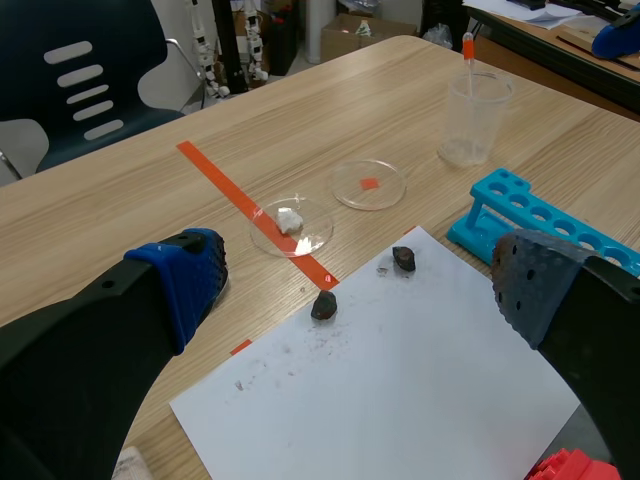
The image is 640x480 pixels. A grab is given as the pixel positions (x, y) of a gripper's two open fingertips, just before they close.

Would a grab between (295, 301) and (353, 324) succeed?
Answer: Yes

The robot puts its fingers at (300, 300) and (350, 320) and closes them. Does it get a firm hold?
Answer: Yes

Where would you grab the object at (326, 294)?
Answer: [[306, 301], [345, 318]]

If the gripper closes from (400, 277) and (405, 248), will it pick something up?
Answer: Yes

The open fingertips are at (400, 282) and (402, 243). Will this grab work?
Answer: Yes

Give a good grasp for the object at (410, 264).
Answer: [[375, 248], [430, 276]]

